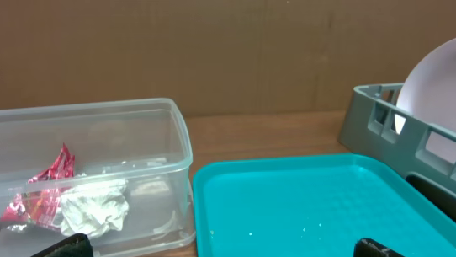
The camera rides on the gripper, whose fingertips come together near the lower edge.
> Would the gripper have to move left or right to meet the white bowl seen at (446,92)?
right
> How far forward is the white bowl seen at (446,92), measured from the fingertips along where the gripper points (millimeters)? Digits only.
307
